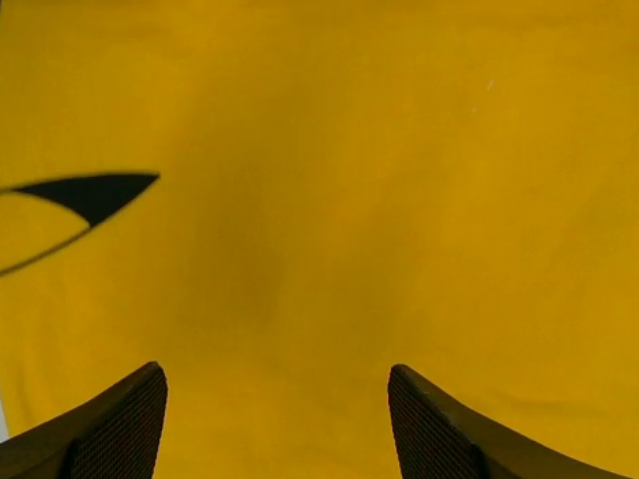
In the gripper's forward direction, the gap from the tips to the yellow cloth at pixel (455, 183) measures 0.112 m.
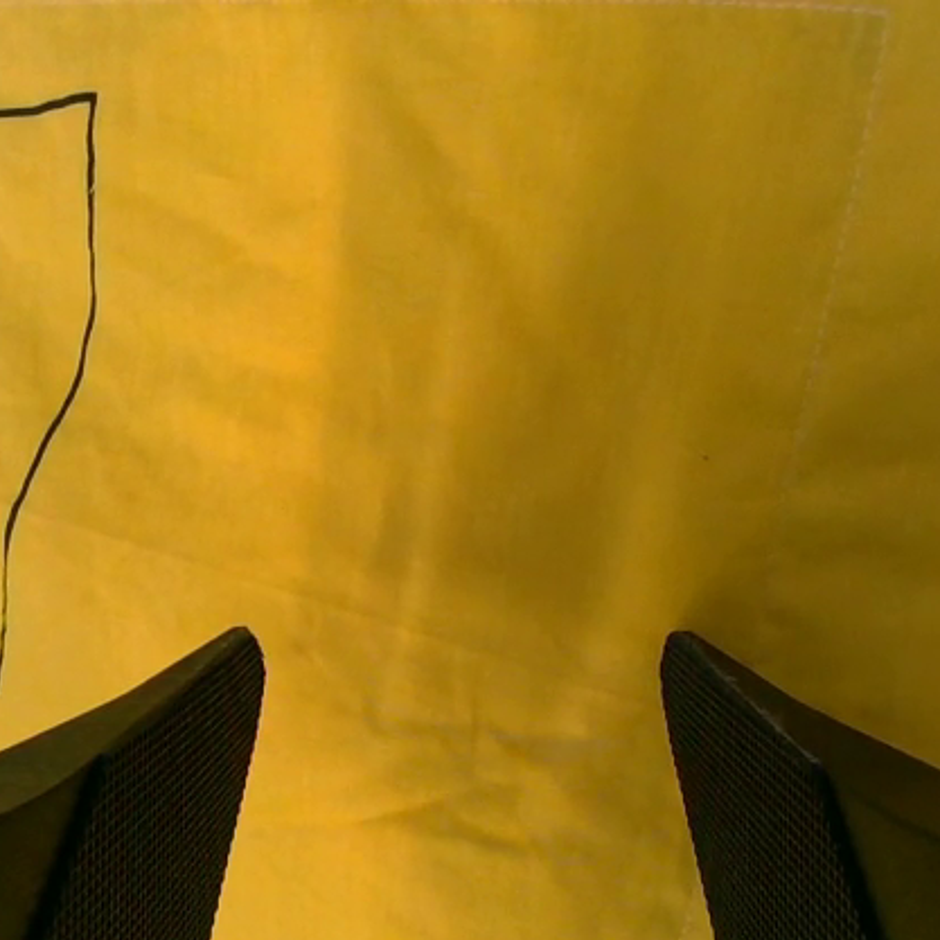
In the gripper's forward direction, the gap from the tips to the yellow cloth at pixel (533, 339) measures 0.033 m.
